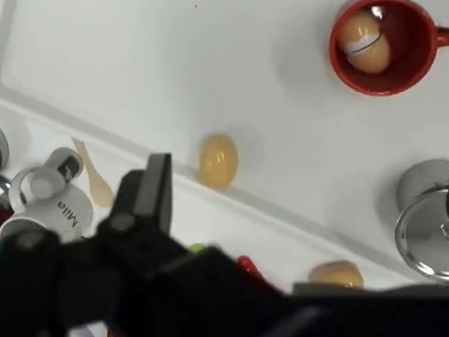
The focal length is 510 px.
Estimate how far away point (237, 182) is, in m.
0.619
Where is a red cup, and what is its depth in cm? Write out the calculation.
Location: (411, 48)
Edges: (339, 14), (425, 75)
Apparent size = √((425 - 339)² + (75 - 14)²) = 105 px
True size ≈ 9.6 cm
Distance from the camera = focal length · true size / apparent size = 510 · 9.6 / 105 = 46.6 cm
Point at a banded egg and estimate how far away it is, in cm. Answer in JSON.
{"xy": [365, 44], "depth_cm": 48.6}
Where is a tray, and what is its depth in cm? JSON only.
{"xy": [93, 24], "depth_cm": 59.2}
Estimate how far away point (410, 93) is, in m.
0.539
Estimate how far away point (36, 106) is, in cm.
63.4
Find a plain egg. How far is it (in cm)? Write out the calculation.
Location: (218, 161)
Edges: (216, 189), (219, 133)
Apparent size = √((219 - 216)² + (189 - 133)²) = 56 px
True size ≈ 6.4 cm
Distance from the camera = focal length · true size / apparent size = 510 · 6.4 / 56 = 58.3 cm
